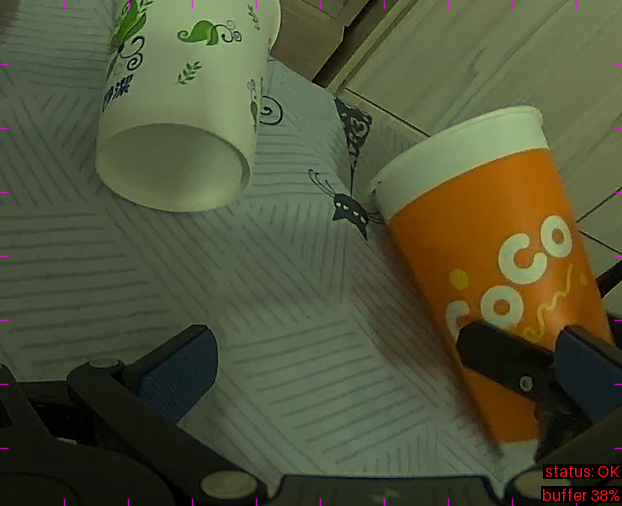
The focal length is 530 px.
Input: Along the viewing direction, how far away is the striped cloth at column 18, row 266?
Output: Roughly 14.8 cm from the viewpoint.
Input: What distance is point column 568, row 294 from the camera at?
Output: 18.3 cm or so.
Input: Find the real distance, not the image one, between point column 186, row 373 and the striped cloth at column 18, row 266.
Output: 6.9 cm
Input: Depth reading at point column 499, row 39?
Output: 47.5 cm, roughly.
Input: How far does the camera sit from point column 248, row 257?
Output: Its depth is about 19.9 cm.
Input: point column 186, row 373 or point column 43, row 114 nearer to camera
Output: Point column 186, row 373 is closer.
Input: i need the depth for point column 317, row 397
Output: Its depth is about 18.3 cm.
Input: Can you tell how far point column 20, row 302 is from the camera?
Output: About 14.4 cm from the camera.
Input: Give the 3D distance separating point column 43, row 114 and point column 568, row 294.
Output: About 20.9 cm apart.
